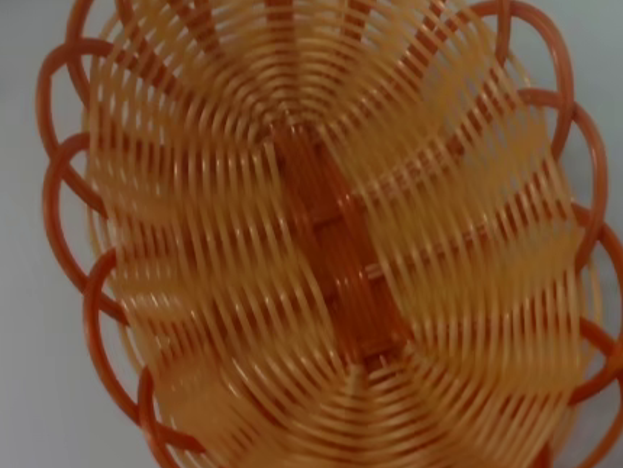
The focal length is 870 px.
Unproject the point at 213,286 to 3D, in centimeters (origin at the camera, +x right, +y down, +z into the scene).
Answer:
(-2.5, 1.3, 22.6)

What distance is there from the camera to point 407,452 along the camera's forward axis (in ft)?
0.68

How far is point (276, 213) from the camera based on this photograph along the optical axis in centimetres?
23.8

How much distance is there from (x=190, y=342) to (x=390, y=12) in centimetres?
10.5

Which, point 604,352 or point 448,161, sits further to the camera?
point 448,161

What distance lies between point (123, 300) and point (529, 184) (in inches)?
3.97

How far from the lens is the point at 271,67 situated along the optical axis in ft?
0.83

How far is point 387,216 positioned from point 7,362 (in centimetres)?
10.4

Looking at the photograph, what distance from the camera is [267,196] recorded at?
0.790 ft

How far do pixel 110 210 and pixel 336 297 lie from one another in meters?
0.06

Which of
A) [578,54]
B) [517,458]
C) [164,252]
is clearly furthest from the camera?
[578,54]

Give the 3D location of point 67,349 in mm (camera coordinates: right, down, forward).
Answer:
(-62, 30, 228)

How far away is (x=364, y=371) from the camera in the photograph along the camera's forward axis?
21.8 centimetres

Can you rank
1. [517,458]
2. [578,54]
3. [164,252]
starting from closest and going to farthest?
[517,458], [164,252], [578,54]

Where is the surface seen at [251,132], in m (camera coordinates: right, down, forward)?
(-0.017, -0.028, 0.248)

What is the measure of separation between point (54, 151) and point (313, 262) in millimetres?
69

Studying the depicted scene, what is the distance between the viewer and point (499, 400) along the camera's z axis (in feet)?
0.67

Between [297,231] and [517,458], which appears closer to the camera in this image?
[517,458]

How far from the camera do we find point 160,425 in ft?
0.62

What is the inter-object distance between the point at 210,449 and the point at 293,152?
9.0cm

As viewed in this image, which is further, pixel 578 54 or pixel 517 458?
pixel 578 54

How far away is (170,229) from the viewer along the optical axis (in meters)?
0.23

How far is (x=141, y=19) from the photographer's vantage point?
0.780ft
